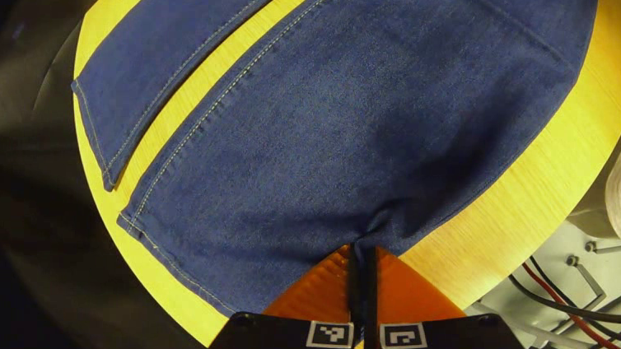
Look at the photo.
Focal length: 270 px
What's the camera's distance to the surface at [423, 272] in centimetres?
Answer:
13.1 cm.
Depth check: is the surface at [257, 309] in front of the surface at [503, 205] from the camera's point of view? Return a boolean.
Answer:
False
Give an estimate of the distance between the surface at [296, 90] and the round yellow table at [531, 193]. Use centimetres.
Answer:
16.0 cm.
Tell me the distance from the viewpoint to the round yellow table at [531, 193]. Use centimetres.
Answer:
11.3 cm.
